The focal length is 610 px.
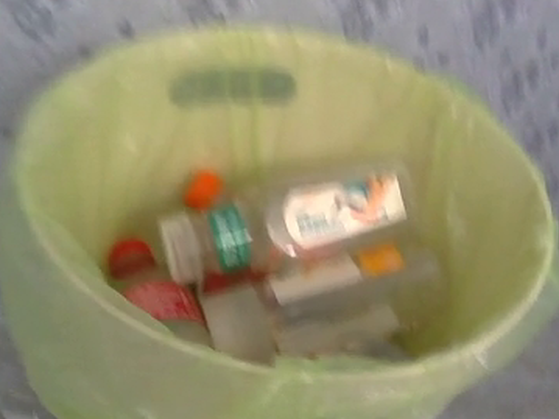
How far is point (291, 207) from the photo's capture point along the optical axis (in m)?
0.368

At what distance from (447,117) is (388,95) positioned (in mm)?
43

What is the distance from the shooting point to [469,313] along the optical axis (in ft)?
1.189

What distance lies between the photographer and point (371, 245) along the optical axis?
38.8 centimetres

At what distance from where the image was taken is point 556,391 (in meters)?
0.590

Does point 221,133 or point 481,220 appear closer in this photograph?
point 481,220

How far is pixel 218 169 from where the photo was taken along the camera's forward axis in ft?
1.459

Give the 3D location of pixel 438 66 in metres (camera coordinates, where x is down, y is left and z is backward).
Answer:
(-0.121, -0.134, -0.516)

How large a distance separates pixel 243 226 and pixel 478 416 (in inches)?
13.08

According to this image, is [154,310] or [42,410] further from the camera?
[42,410]

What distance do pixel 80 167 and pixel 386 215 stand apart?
0.184m

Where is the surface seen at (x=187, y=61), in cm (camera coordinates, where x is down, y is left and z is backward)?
(-9.3, 5.8, -38.8)

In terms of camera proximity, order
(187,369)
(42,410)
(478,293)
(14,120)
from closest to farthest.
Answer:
(187,369), (478,293), (14,120), (42,410)

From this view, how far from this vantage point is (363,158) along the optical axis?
0.426 meters

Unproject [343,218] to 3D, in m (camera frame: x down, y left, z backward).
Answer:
(0.006, -0.039, -0.373)

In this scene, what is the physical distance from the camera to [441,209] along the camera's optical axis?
0.394m

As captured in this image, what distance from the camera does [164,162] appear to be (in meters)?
0.412

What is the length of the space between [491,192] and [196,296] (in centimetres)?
18.8

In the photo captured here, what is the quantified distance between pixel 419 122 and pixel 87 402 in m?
0.263

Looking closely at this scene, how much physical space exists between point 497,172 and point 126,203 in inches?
9.13

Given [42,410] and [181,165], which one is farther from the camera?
[42,410]

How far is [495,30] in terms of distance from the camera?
1.659 feet

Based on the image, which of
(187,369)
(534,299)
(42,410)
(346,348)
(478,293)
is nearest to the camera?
(187,369)
